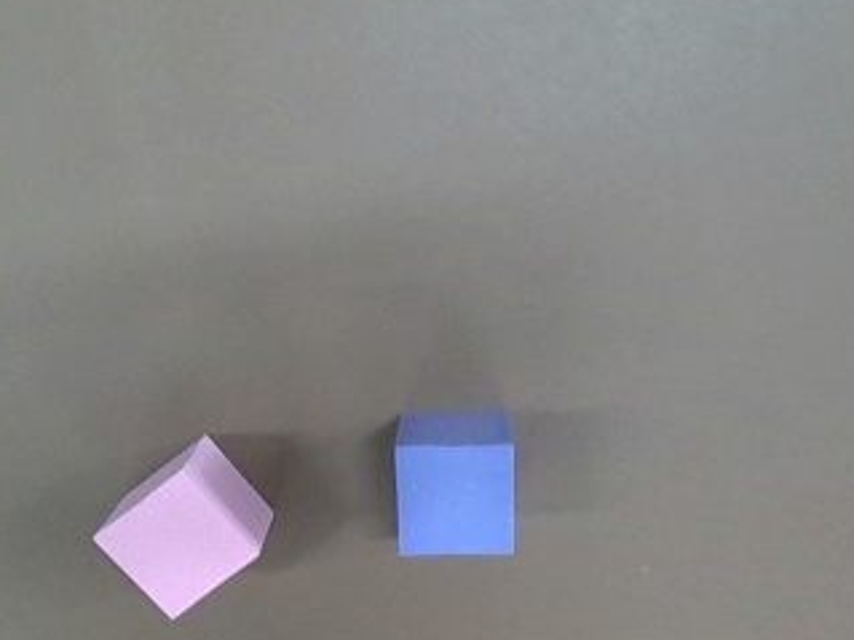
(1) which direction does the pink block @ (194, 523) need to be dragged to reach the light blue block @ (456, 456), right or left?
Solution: right
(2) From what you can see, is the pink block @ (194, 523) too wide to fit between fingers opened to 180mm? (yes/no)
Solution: no
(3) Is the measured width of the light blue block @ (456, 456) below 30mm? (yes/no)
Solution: no
